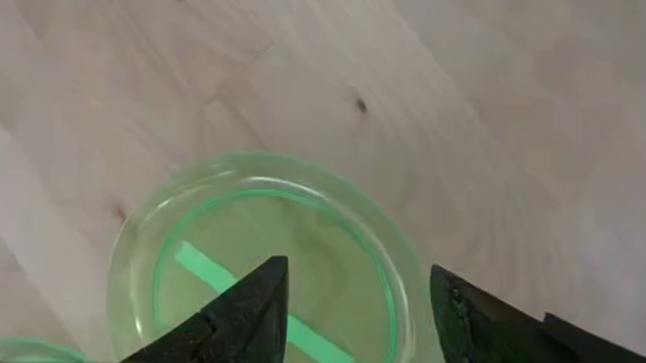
[INFO] camera-nearest of the surface at <318, 186> and the surface at <3, 140>: the surface at <318, 186>
[INFO] Distance (the surface at <168, 196>, the surface at <318, 186>): 0.074 metres
[INFO] distance camera to the surface at <164, 191>: 0.214 metres
